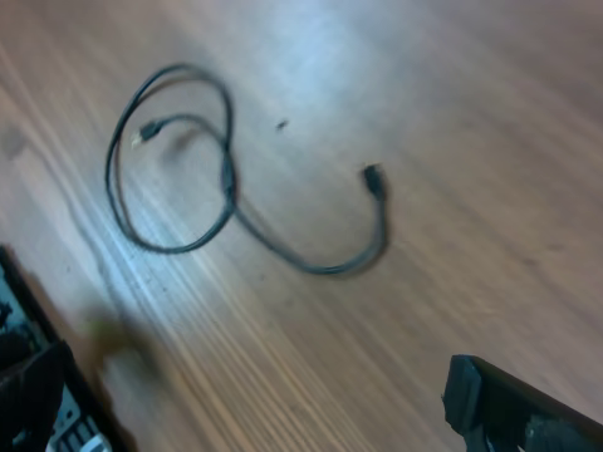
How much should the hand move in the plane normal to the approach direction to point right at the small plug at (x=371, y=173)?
3.5 inches right; 1.2 inches down
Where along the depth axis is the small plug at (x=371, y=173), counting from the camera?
about 13.1 inches
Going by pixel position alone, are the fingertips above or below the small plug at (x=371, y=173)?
below
